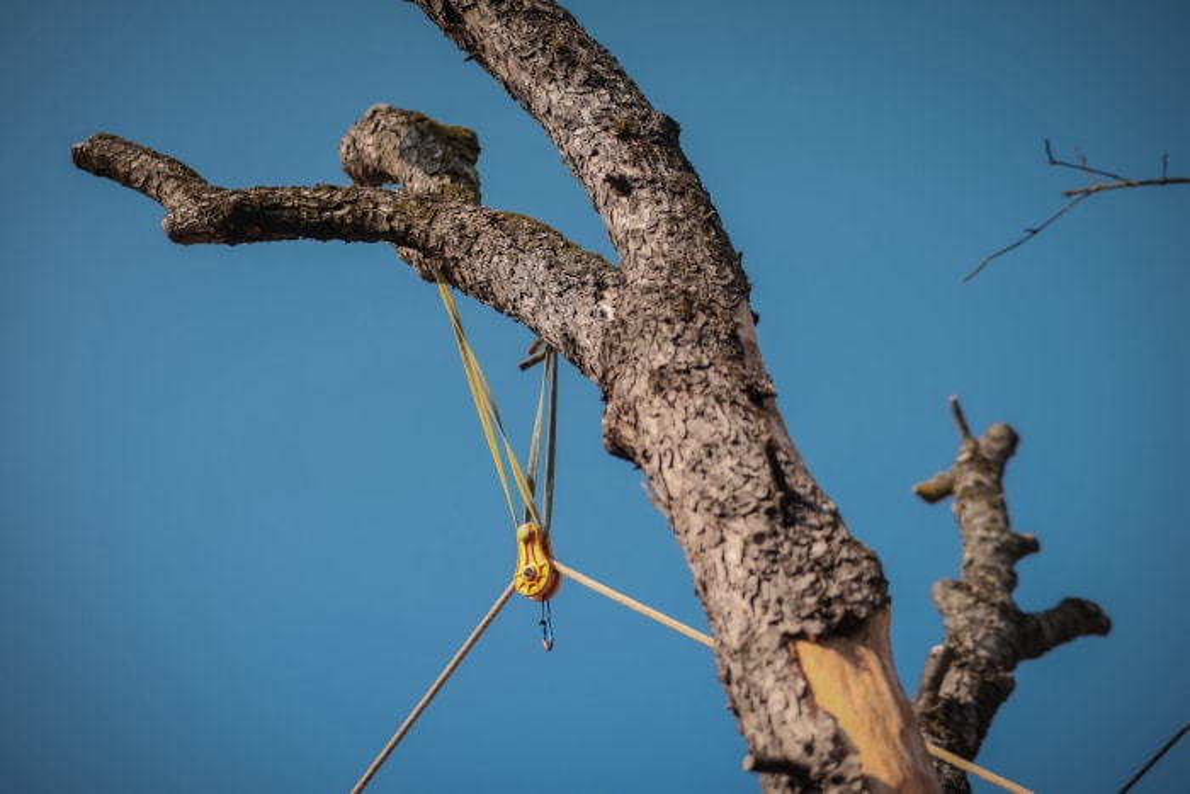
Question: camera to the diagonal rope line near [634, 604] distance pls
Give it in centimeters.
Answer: 304.6 cm

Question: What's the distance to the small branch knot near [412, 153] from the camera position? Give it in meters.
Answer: 3.369 m

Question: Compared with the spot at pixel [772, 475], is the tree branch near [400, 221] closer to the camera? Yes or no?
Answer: No

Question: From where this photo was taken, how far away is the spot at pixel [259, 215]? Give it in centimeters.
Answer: 297.4 cm

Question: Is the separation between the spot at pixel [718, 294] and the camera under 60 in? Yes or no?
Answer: No

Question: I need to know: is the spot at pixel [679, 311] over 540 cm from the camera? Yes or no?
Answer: No

